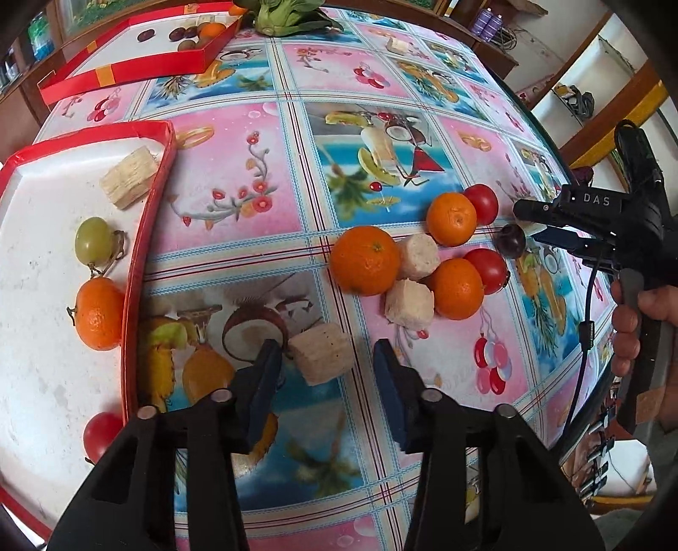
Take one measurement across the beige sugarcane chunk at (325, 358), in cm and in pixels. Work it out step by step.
True span ≈ 2.5 cm
Edges: (311, 327), (335, 377)
Span in pixels = √((335 − 311)² + (377 − 327)²) = 55 px
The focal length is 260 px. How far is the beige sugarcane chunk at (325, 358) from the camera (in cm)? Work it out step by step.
Distance = focal length × true span / span in pixels = 260 × 2.5 / 55 = 11.8 cm
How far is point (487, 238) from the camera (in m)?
0.183
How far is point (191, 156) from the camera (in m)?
0.151
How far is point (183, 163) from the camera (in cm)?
14.8
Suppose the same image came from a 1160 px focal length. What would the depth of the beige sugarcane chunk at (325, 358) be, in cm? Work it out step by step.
Distance = focal length × true span / span in pixels = 1160 × 2.5 / 55 = 52.7 cm
